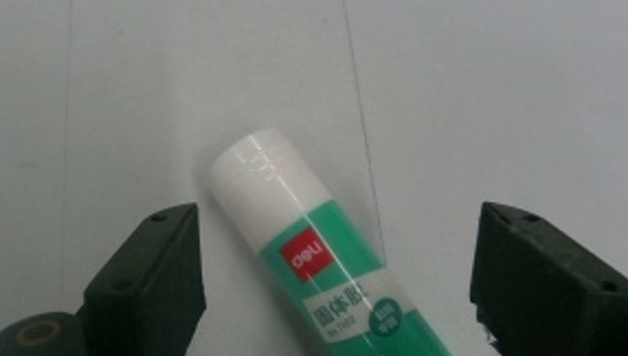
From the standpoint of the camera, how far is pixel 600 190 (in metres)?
0.164

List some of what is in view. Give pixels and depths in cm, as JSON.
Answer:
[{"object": "green label", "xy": [348, 302], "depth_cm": 11.2}]

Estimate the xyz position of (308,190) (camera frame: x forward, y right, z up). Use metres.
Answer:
(0.120, -0.001, -0.003)

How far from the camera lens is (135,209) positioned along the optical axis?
135mm

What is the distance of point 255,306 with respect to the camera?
0.131 meters

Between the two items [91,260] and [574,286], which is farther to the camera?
[91,260]

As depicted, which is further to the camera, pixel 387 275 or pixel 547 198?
pixel 547 198

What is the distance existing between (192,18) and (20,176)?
7.3cm

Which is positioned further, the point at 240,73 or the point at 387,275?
the point at 240,73

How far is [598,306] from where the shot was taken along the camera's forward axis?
0.066 metres

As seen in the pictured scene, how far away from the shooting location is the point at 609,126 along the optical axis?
17.4 cm

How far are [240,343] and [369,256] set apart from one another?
44mm

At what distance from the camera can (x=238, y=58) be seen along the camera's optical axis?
0.158 meters

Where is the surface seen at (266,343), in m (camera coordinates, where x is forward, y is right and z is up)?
(0.128, -0.013, -0.046)

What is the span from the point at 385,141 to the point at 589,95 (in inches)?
3.18

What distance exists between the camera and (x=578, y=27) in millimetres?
187

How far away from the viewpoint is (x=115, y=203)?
0.135 meters

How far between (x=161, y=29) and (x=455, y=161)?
0.344 feet
